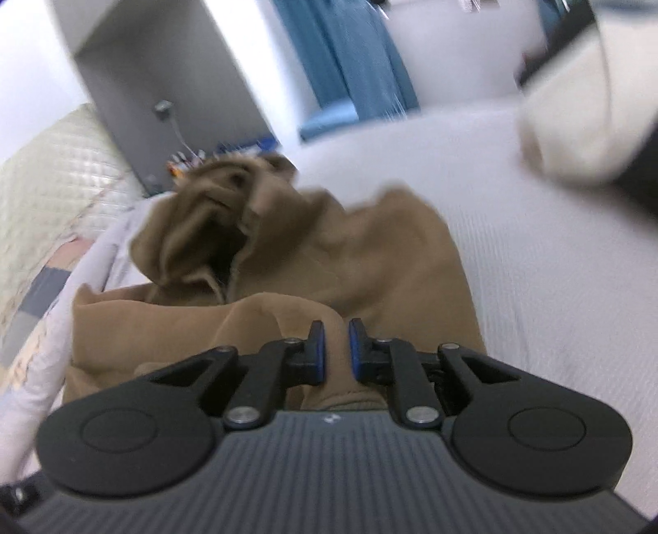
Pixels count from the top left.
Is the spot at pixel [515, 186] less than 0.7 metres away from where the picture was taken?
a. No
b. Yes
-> b
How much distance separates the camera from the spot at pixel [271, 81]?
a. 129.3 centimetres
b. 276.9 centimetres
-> a
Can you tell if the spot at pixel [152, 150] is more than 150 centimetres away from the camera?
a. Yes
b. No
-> b
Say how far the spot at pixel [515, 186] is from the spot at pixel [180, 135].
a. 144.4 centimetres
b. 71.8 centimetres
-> a
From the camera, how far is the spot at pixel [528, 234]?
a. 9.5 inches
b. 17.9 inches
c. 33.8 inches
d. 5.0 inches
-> a
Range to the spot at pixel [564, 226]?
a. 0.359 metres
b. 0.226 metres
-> b
